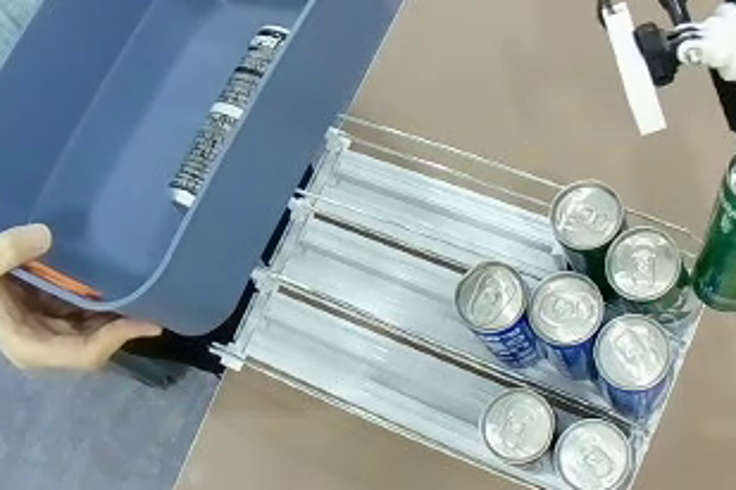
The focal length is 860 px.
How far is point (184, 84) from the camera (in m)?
0.601
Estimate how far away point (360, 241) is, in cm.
76.9
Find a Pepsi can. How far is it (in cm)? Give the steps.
Pixel: (637, 348)
Edges: (599, 366), (670, 366)
Apparent size = 670 - 599 = 71 px
Actual size ≈ 4.7 cm
Depth = focal length * actual size / apparent size = 860 * 4.7 / 71 = 56.9 cm
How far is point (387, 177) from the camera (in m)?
0.778
